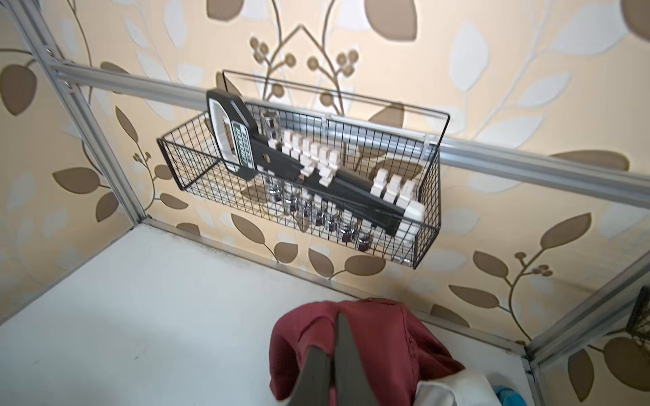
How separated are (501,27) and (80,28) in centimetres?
76.3

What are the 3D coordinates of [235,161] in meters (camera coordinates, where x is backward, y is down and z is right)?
(-0.372, -0.056, -0.155)

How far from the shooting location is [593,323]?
423 millimetres

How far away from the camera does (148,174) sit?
0.647 m

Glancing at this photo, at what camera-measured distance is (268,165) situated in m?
0.330

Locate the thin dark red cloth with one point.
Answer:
(383, 334)

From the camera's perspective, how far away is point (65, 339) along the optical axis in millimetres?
469

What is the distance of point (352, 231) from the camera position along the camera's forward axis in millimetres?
321

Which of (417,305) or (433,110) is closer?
(433,110)

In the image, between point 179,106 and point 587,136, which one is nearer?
point 587,136

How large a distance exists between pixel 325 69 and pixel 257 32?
123 mm

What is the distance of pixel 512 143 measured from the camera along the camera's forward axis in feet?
1.094

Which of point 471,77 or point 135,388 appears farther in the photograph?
point 135,388

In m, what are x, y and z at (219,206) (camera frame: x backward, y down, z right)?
(-0.621, 0.021, -0.303)

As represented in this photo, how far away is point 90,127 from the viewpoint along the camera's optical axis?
1.982ft

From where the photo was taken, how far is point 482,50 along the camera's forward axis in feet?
0.952

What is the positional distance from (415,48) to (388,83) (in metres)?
0.051

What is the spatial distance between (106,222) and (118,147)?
24.7cm
